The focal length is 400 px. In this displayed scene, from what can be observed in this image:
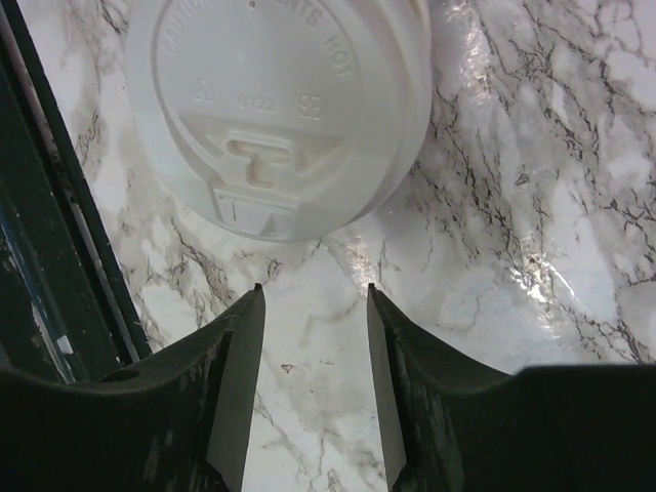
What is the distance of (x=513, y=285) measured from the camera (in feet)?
0.707

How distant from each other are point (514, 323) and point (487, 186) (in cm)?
7.7

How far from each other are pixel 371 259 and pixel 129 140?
0.182m

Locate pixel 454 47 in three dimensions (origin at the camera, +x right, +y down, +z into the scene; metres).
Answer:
(0.062, -0.100, 0.199)

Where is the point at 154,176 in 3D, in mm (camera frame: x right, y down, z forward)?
(-119, -48, 271)

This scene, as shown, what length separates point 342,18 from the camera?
3.64 inches

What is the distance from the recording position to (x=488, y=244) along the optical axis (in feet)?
0.704

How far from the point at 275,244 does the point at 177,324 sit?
103 millimetres

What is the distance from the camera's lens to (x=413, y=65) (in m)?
0.100

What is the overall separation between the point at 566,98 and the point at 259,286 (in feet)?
0.650

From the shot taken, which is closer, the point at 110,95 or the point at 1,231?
the point at 110,95

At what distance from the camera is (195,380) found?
0.251ft

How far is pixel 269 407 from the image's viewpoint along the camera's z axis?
0.928ft

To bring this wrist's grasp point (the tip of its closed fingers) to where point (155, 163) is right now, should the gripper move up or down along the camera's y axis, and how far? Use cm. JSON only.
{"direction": "up", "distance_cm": 4.5}

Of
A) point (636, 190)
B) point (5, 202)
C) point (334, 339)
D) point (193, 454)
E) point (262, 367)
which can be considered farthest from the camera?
point (5, 202)

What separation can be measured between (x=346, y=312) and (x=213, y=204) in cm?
14.3

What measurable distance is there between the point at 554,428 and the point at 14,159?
38.7cm

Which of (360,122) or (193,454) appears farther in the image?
(360,122)

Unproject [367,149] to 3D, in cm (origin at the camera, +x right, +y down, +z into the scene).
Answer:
(1.0, -2.6, 10.6)

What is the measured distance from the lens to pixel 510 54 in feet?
0.632

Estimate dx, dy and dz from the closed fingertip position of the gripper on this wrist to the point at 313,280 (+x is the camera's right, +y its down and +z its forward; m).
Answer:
(-0.005, 0.000, 0.102)

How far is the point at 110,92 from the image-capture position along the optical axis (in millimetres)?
267

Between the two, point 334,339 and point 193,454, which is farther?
point 334,339

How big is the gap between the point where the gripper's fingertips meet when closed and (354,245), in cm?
9.3

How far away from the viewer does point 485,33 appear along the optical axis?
0.636 feet

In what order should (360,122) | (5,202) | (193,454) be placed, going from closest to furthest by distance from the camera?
1. (193,454)
2. (360,122)
3. (5,202)

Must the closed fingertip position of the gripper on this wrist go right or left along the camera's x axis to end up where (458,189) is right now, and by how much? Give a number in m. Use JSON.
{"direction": "right", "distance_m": 0.074}
